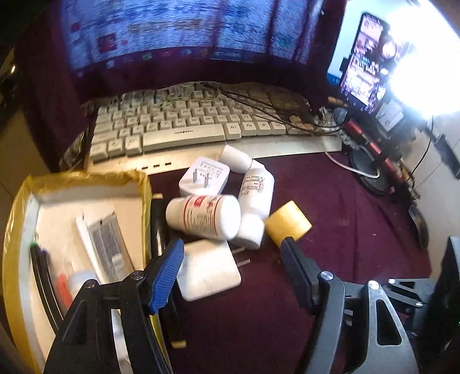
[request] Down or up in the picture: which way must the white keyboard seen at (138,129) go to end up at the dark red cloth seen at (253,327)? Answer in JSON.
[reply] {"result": "down"}
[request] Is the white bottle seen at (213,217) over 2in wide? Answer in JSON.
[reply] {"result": false}
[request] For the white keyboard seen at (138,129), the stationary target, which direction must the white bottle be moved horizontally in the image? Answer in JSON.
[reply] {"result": "left"}
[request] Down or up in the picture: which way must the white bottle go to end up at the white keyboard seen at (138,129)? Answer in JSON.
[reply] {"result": "up"}
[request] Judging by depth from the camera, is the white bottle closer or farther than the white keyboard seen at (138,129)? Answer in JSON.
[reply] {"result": "closer"}
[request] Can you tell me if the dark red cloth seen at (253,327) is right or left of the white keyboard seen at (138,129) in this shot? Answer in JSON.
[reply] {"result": "right"}
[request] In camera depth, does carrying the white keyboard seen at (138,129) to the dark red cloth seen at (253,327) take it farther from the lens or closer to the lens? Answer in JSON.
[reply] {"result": "closer"}
